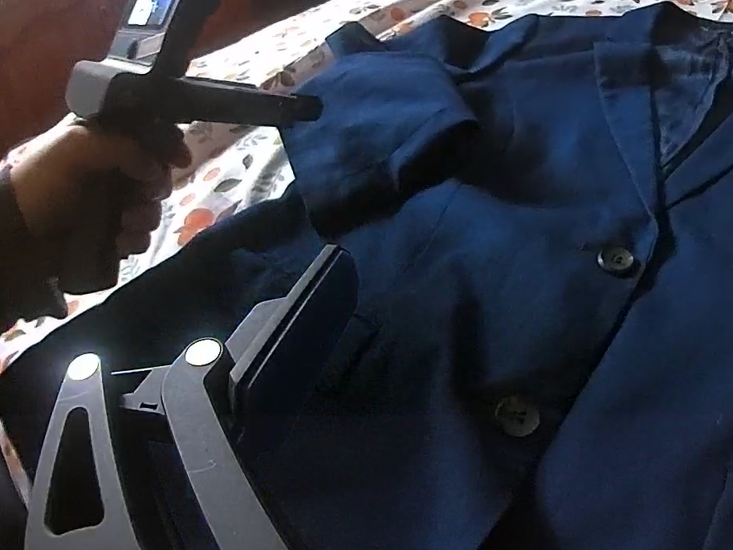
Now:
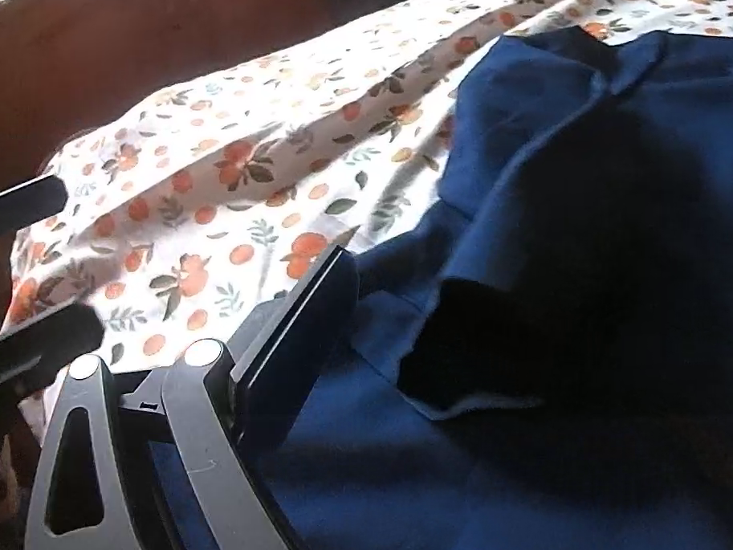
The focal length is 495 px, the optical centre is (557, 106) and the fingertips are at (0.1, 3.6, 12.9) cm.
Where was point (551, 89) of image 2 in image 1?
[409, 70]
